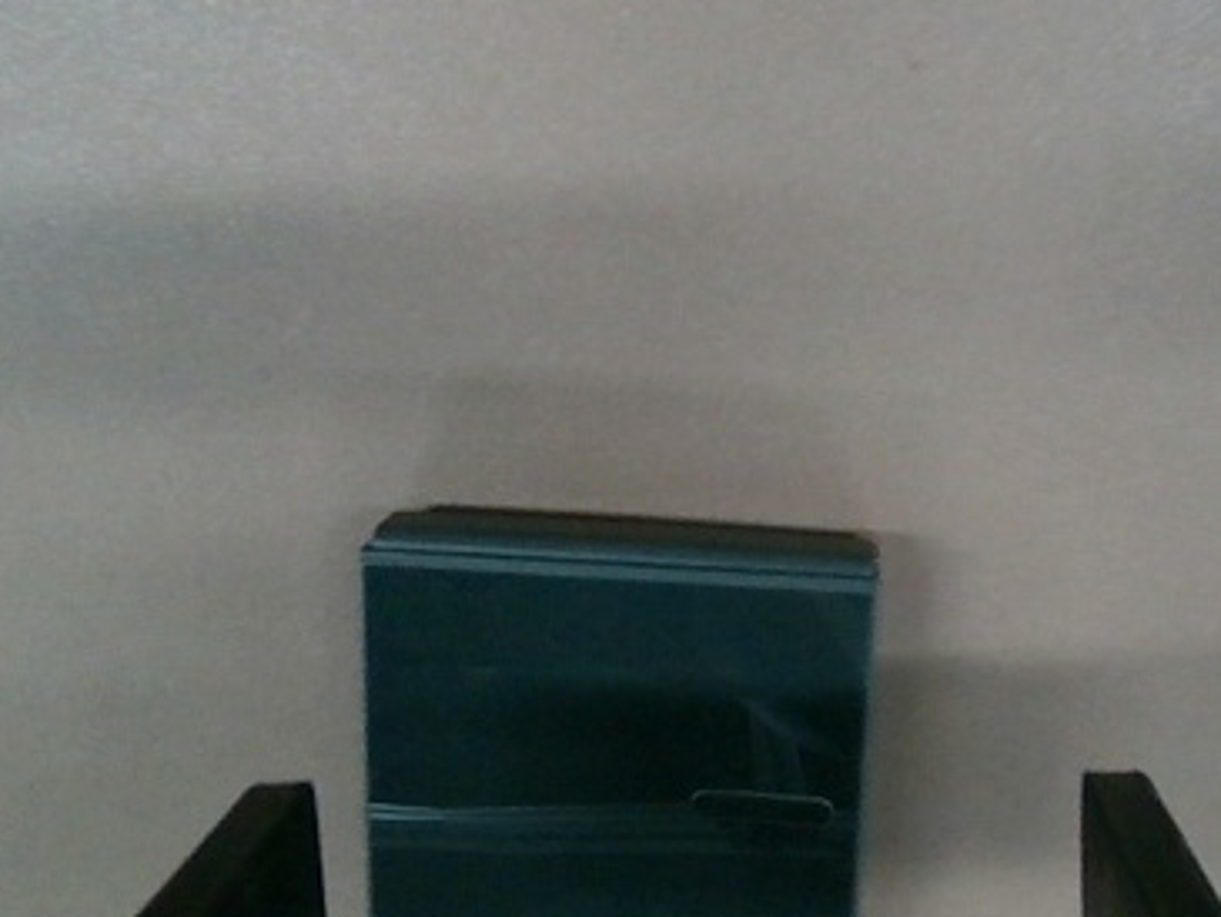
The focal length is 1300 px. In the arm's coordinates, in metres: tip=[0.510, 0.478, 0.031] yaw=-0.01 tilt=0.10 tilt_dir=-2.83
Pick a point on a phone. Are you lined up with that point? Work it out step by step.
Phone: pixel (617, 808)
Going straight down, the gripper lands at: (716, 754)
Offset right in the picture: about -0.014 m
Offset up in the picture: about -0.009 m
Picture right, in the arm's axes = (cos(yaw), sin(yaw)) = (cos(-0.01), sin(-0.01)) = (1.000, -0.010)
Picture up, in the arm's axes = (-sin(yaw), cos(yaw)) = (0.010, 1.000)
Move = offset right * picture right + offset up * picture up = -0.014 * (1.000, -0.010) + (-0.009) * (0.010, 1.000) = (-0.014, -0.009) m
Goal = tip + move = (0.510, 0.478) + (-0.014, -0.009) = (0.496, 0.469) m
Distance to move = sqrt((-0.014)^2 + (-0.009)^2) = 0.017 m
Lined up (within 0.02 m)? 0.017 < 0.02, so yes
